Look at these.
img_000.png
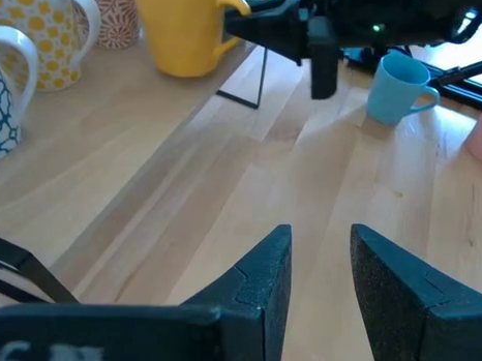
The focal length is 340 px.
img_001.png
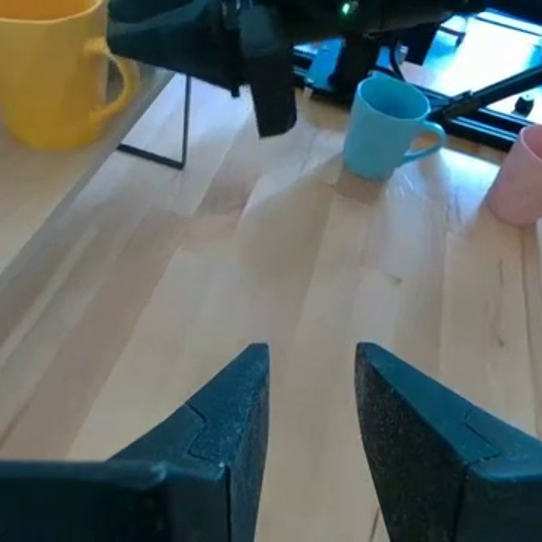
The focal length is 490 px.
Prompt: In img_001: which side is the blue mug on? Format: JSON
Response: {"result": "right"}

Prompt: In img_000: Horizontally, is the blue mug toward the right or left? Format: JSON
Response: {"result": "right"}

